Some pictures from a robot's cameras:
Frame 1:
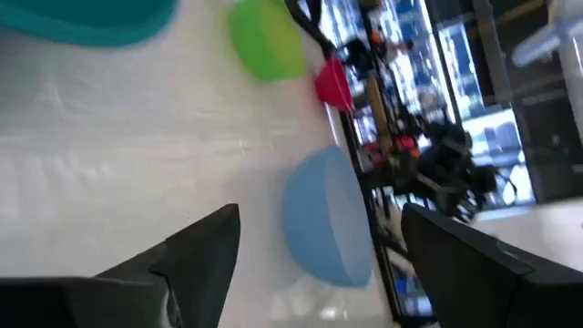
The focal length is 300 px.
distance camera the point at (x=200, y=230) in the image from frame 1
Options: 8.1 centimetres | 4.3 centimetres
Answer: 8.1 centimetres
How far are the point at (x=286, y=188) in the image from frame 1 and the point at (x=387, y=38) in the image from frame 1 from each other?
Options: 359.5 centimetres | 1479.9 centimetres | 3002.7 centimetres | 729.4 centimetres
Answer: 359.5 centimetres
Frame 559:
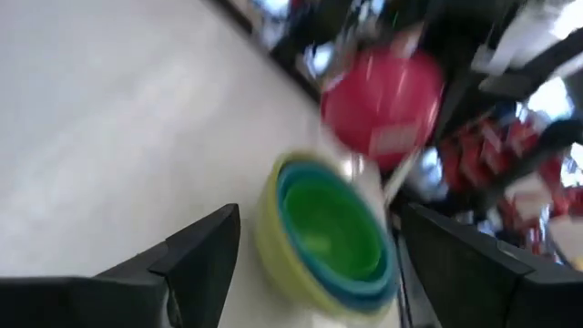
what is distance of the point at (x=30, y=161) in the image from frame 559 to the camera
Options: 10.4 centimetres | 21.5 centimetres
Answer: 21.5 centimetres
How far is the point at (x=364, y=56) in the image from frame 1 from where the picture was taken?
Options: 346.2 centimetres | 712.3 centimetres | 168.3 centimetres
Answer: 346.2 centimetres
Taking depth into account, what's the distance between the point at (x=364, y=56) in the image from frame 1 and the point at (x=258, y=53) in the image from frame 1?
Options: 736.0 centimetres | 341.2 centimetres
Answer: 341.2 centimetres
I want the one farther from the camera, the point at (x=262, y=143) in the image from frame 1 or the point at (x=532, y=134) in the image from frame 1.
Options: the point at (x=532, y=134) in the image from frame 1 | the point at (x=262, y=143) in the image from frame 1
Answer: the point at (x=532, y=134) in the image from frame 1
